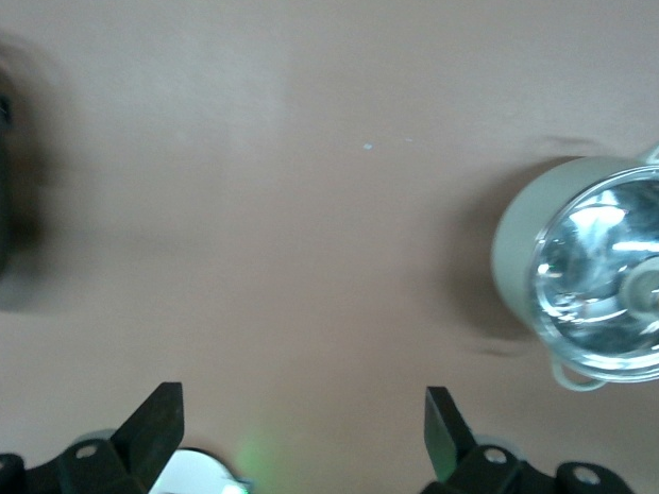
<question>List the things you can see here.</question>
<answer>pot with clear lid, black gripper fingers, white rounded object, dark object</answer>
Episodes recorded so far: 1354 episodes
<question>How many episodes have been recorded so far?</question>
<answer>1354 episodes have been recorded so far.</answer>
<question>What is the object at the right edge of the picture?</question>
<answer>It is a pale pot with a clear lid.</answer>
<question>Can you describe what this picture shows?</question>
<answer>A robot gripper's two black fingers reach over a plain, pale surface with a light-coloured pot on one side, a dark object on the other and a white rounded object near the fingers.</answer>
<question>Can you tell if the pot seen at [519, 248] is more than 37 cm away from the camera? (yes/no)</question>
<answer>Yes.</answer>
